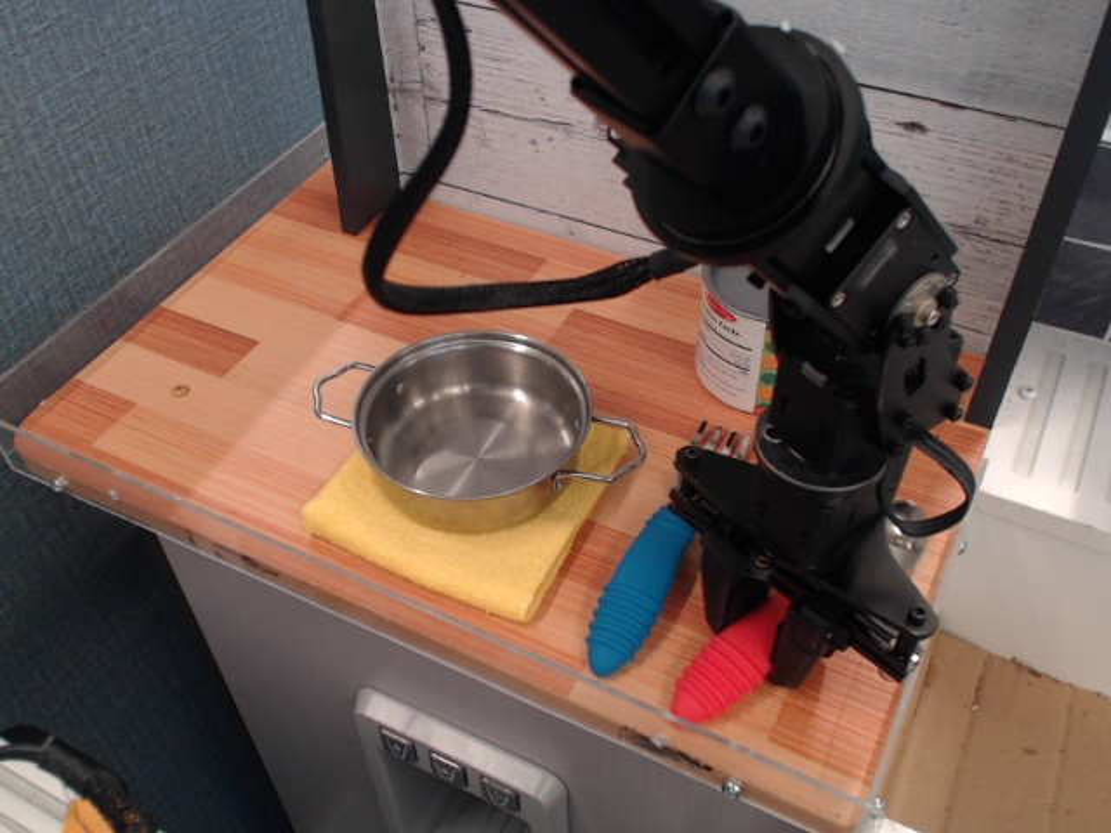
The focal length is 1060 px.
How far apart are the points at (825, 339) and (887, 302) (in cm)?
4.8
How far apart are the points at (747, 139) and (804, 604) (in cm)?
20.3
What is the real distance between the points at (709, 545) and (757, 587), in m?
0.042
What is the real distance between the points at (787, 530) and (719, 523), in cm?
3.9
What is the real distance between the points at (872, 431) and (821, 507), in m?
0.031
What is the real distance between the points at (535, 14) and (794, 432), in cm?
18.5
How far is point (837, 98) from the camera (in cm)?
20.0
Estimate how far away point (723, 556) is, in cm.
36.6
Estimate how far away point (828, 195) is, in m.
0.199
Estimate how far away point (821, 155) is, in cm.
19.6
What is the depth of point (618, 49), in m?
0.165
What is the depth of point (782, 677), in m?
0.378
